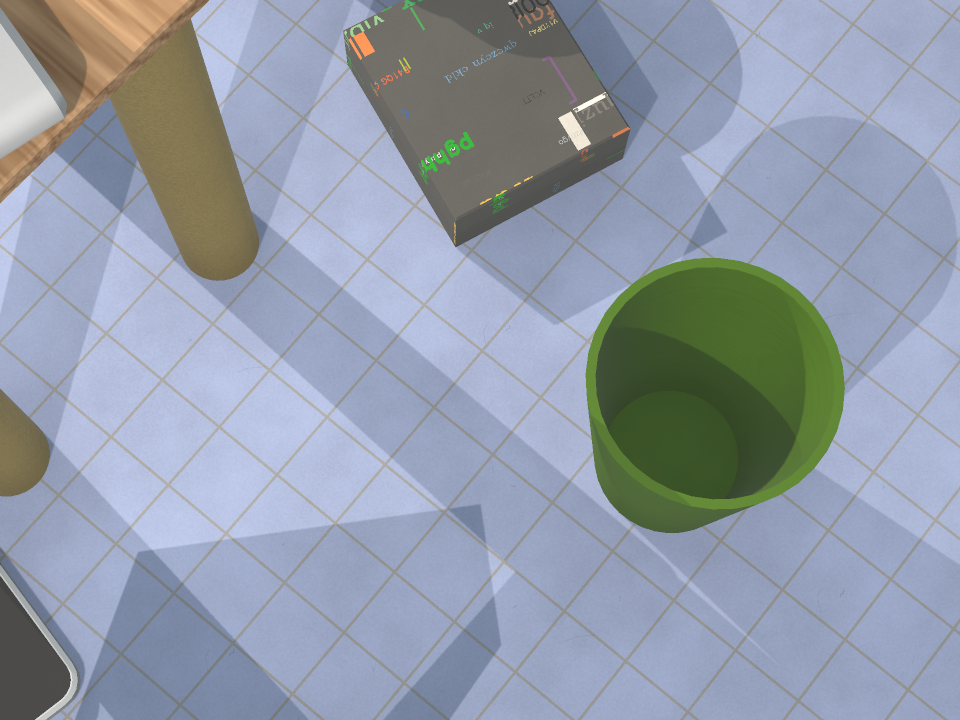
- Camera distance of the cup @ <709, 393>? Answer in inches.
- 24.9 in.
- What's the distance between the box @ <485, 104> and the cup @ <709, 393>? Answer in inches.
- Best guess: 5.2 in.
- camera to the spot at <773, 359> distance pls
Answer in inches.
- Depth: 22.7 in.
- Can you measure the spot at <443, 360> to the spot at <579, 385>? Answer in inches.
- 2.0 in or so.
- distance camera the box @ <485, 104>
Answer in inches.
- I'd estimate 25.2 in.
